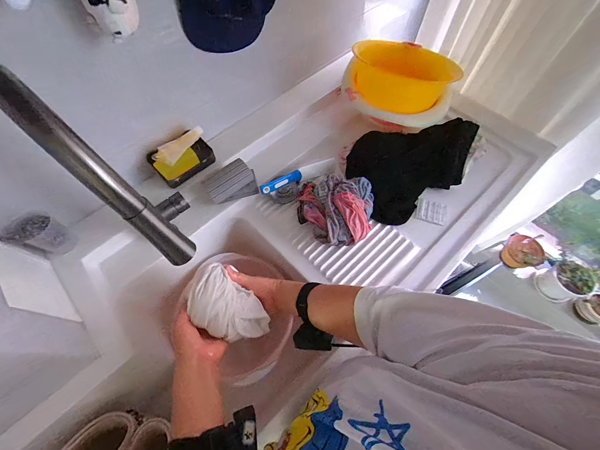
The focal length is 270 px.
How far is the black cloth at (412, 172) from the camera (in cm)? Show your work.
Edges: (345, 171), (464, 171)
Real size ≈ 27.8 cm
Apparent size = 464 − 345 = 119 px
Depth = focal length × real size / apparent size = 270 × 27.8 / 119 = 63.1 cm
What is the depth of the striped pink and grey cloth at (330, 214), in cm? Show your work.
Edges: (296, 209), (373, 209)
Real size ≈ 16.7 cm
Apparent size = 373 − 296 = 77 px
Depth = focal length × real size / apparent size = 270 × 16.7 / 77 = 58.6 cm
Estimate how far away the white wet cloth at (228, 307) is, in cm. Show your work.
Edges: (197, 269), (267, 333)
Real size ≈ 16.4 cm
Apparent size = √((267 − 197)² + (333 − 269)²) = 95 px
Depth = focal length × real size / apparent size = 270 × 16.4 / 95 = 46.6 cm
